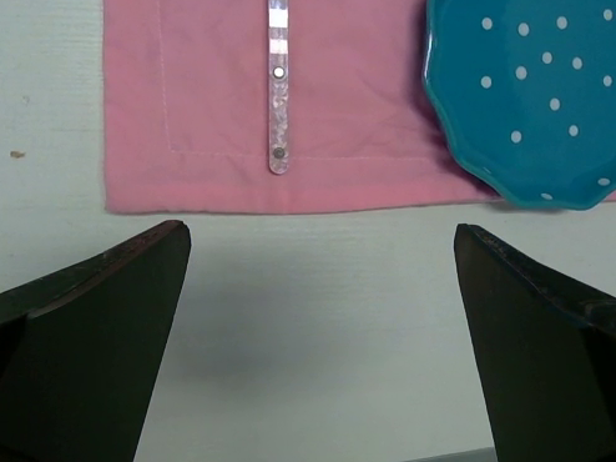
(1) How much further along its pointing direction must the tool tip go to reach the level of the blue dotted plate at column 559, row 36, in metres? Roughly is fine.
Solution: 0.20m
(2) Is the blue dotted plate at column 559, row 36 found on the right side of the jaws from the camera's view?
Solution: yes
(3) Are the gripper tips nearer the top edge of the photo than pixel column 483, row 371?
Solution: yes
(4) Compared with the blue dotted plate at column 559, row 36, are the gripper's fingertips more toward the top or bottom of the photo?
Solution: bottom
